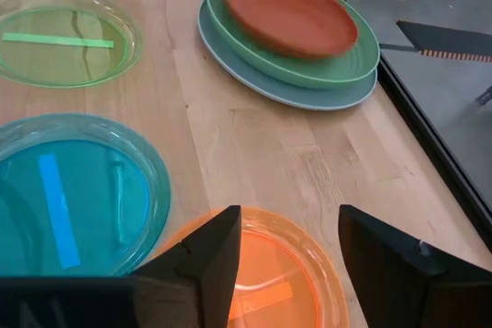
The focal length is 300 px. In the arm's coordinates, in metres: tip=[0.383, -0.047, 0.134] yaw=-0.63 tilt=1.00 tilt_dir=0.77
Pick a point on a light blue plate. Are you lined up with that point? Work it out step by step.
Light blue plate: pixel (268, 87)
Going straight down, the gripper lands at: (222, 296)
Error right in the image ≈ 0.031 m
Error up in the image ≈ 0.223 m
Image right, in the arm's axes = (cos(yaw), sin(yaw)) = (cos(-0.63), sin(-0.63)) = (0.808, -0.589)
Image up, in the arm's axes = (-sin(yaw), cos(yaw)) = (0.589, 0.808)
Move = error right × image right + error up × image up = 0.031 × (0.808, -0.589) + 0.223 × (0.589, 0.808) = (0.156, 0.162) m
Target = tip + move = (0.383, -0.047) + (0.156, 0.162) = (0.539, 0.115) m
Length of the move = √(0.156² + 0.162²) = 0.225 m
Lined up (within 0.02 m)? 0.225 ≥ 0.02, so no
